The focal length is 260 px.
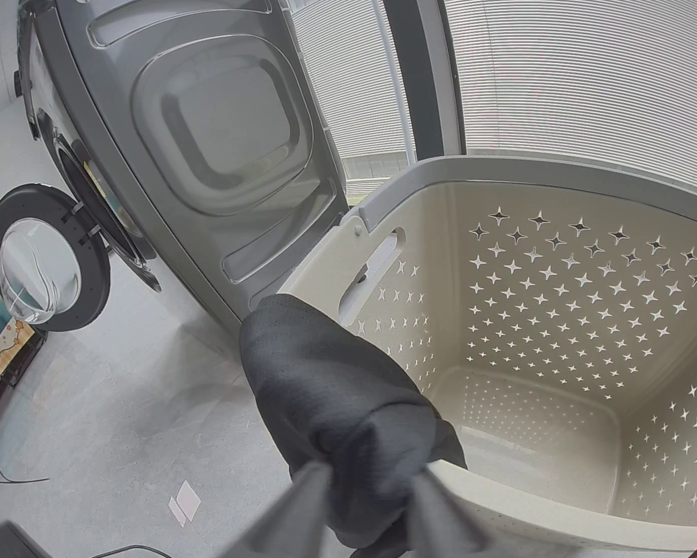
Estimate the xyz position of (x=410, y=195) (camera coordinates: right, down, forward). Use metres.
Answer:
(0.059, -0.081, 0.244)

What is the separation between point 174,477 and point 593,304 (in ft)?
2.61

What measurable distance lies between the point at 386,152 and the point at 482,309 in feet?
1.99

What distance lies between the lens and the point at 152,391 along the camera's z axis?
0.64 m

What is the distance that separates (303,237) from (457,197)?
0.31 meters

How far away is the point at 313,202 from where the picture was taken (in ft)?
1.66

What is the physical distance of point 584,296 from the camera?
0.743 feet

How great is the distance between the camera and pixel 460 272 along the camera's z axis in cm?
30.7

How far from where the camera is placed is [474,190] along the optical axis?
24.3cm

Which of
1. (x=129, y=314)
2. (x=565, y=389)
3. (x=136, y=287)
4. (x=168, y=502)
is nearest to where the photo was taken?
(x=565, y=389)

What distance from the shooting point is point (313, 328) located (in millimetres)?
122

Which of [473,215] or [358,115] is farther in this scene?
[358,115]

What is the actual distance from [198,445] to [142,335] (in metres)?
0.70

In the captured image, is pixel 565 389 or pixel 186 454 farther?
pixel 186 454

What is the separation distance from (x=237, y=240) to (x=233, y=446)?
400 mm

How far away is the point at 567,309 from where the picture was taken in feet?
0.82

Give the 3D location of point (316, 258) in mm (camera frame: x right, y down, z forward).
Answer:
(-20, -13, 166)

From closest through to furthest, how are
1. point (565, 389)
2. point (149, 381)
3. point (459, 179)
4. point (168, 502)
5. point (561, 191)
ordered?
point (561, 191) < point (459, 179) < point (565, 389) < point (168, 502) < point (149, 381)

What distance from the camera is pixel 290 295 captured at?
0.449 feet

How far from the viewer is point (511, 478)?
0.26 m

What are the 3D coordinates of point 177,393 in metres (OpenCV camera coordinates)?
(-0.475, 0.295, 0.598)

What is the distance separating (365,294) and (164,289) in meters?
0.43
